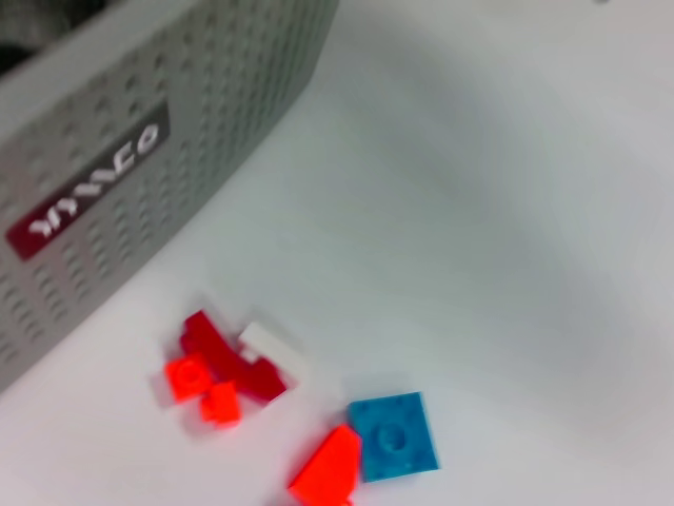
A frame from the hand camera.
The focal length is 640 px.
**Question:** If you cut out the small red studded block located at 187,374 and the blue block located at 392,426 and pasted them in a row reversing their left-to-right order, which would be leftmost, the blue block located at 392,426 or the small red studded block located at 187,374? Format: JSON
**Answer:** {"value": "the blue block"}

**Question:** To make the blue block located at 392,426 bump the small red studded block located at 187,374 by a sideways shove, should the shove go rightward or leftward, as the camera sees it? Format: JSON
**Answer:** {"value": "leftward"}

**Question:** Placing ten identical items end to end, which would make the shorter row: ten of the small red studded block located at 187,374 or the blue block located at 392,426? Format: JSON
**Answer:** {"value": "the small red studded block"}

